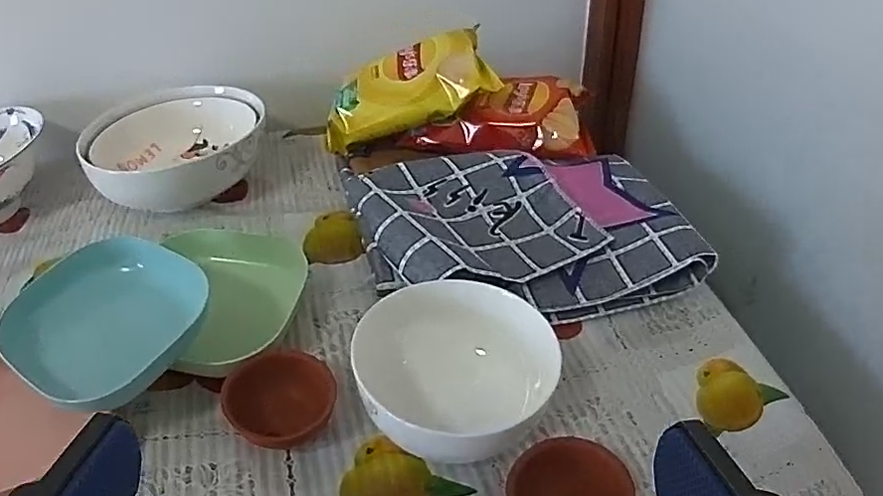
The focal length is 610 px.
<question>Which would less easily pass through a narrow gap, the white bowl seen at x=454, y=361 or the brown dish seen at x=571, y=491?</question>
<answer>the white bowl</answer>
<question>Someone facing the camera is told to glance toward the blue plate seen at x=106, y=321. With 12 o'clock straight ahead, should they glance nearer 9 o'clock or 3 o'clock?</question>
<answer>3 o'clock</answer>
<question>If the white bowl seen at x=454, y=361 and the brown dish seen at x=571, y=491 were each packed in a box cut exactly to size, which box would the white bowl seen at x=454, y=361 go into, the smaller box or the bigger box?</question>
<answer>the bigger box</answer>
